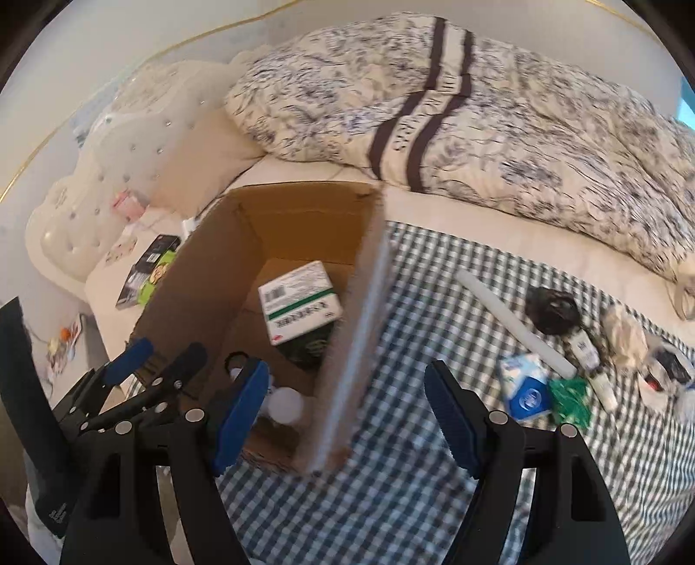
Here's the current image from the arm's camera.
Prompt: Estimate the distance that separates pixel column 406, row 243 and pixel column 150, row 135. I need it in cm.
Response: My estimate is 109.7 centimeters.

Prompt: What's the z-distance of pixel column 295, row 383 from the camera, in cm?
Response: Close to 31.0 centimeters.

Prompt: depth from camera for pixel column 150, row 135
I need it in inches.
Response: Somewhere near 28.6 inches.

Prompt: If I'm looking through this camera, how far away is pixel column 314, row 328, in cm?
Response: About 24.7 centimeters from the camera.

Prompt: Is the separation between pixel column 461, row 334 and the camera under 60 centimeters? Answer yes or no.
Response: Yes.

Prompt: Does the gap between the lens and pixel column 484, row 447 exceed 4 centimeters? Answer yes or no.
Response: Yes.

